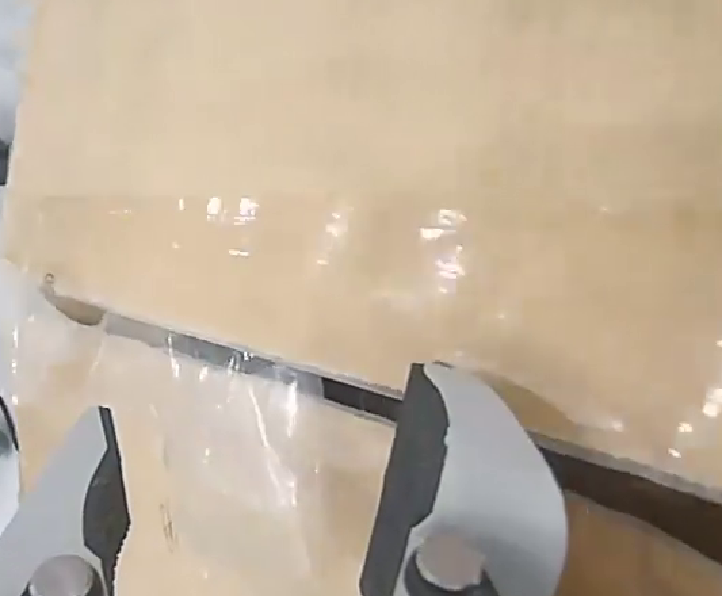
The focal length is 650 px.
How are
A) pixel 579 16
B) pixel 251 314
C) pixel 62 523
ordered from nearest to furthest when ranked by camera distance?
pixel 62 523 → pixel 579 16 → pixel 251 314

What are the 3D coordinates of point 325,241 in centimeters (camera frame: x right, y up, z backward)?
(-0.8, 1.1, -13.8)

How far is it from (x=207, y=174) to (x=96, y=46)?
0.086m

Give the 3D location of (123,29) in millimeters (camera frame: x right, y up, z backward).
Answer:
(-74, 83, -207)

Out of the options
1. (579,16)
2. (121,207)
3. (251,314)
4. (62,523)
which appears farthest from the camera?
(121,207)

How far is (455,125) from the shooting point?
12.2cm

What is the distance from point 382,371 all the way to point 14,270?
19.1cm

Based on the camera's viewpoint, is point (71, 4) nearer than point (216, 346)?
No

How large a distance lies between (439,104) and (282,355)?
0.190 feet

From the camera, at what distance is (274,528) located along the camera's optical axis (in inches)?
6.07

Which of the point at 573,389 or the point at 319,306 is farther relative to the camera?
the point at 319,306

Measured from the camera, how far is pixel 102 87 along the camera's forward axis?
212mm

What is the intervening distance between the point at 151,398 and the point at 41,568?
4.67 inches

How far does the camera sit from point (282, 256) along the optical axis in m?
0.145

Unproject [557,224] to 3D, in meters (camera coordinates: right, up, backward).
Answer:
(0.029, 0.011, -0.105)

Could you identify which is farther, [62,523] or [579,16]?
[579,16]

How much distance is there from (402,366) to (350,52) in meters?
0.067

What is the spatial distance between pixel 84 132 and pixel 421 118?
140 mm

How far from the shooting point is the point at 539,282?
0.105 metres

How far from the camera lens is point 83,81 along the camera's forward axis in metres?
0.221

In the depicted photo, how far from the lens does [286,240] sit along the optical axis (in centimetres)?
14.6

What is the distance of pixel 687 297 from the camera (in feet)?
0.296

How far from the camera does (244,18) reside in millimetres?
166
